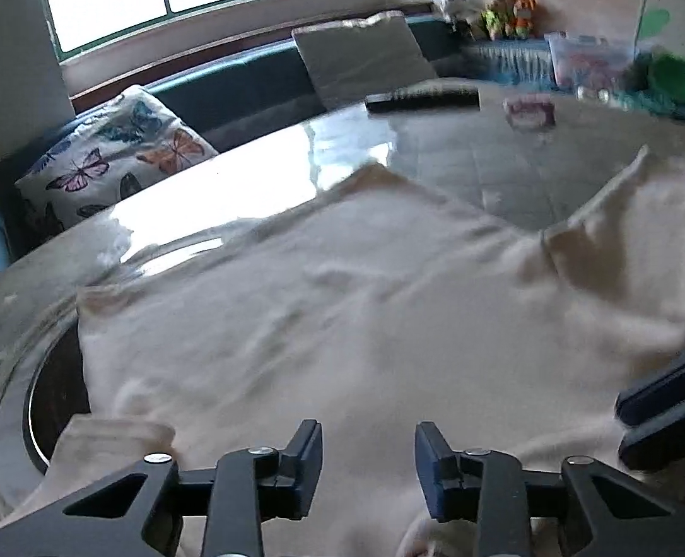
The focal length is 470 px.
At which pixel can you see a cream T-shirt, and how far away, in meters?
(366, 304), 0.269 meters

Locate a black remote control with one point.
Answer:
[423, 99]

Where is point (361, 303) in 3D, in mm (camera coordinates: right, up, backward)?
(11, -15, -271)

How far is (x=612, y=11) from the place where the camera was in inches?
63.31

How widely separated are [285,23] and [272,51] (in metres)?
0.851

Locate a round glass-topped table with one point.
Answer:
[461, 140]

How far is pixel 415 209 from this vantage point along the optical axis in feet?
1.144

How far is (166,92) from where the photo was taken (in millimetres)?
1684

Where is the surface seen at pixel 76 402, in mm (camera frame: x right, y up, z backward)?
(-170, -75, -257)

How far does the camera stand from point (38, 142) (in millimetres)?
1490

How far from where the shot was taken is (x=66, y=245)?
0.484m

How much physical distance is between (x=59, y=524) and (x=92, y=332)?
0.899 ft

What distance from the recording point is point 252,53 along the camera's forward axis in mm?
1919

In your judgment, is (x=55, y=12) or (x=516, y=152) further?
(x=55, y=12)

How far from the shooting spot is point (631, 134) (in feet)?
1.449

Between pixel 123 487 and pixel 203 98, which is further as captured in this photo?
pixel 203 98

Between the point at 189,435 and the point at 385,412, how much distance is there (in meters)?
0.098

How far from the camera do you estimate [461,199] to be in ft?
1.193

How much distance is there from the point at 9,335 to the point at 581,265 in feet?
1.483

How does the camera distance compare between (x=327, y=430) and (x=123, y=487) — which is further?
(x=327, y=430)
